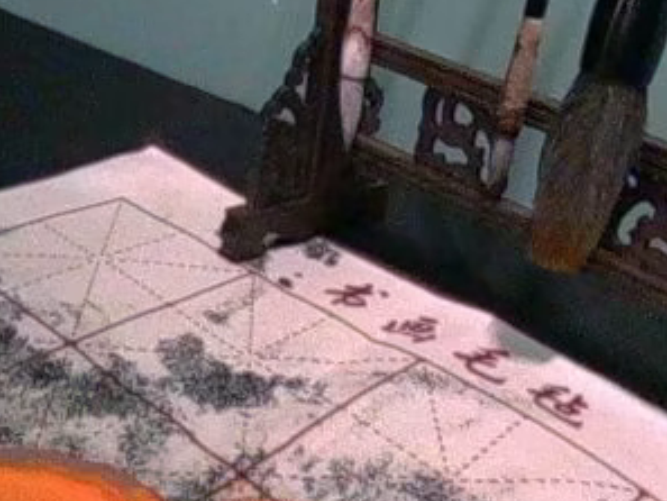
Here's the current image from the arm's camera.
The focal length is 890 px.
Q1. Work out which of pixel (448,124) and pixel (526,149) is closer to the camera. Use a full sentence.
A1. Between pixel (448,124) and pixel (526,149), the one more in the foreground is pixel (448,124).

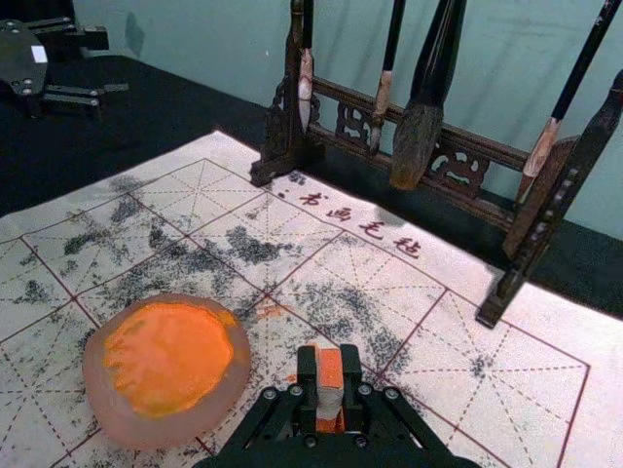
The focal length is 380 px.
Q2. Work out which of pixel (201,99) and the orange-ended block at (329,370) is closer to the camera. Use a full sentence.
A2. Between pixel (201,99) and the orange-ended block at (329,370), the one more in the foreground is the orange-ended block at (329,370).

